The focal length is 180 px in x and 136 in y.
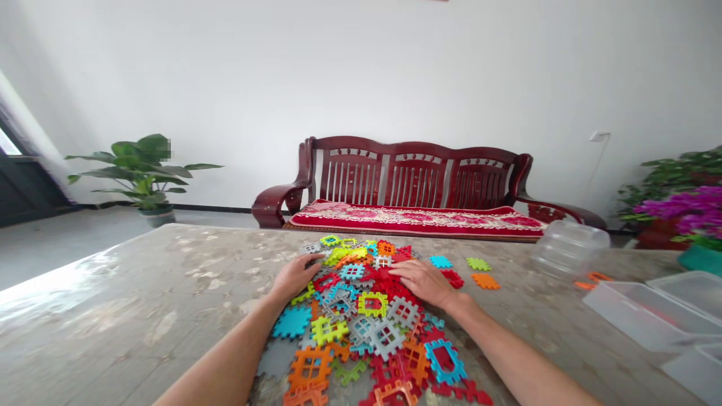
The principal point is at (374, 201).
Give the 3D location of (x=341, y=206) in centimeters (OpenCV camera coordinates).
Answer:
(-24.0, 5.3, 129.1)

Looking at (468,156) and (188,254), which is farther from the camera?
(468,156)

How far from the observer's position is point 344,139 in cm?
128.4

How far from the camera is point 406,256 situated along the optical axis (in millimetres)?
503

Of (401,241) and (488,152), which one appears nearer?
(401,241)

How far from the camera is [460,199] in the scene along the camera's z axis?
1443 millimetres

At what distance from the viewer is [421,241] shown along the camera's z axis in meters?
0.622

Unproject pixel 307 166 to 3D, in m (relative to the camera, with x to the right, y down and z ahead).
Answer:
(-0.481, -0.328, 1.268)

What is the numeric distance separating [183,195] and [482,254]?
1.984m

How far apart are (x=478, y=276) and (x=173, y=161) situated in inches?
84.04

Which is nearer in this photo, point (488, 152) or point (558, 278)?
point (558, 278)

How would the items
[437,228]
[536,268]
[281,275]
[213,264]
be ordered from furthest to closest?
[437,228] > [536,268] > [213,264] > [281,275]

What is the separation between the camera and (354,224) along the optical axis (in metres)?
0.939

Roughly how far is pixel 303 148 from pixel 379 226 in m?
0.895

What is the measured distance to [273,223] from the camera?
880 millimetres

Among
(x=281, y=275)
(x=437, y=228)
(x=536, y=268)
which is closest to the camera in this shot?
(x=281, y=275)

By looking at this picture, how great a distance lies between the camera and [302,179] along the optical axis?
51.05 inches

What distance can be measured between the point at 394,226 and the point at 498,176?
1107mm

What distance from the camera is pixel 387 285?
39.4cm

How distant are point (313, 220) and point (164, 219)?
4.837 feet

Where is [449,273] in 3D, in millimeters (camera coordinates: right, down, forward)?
(191, 248, 452)

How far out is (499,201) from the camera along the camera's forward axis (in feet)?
4.874

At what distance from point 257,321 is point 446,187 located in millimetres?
1439
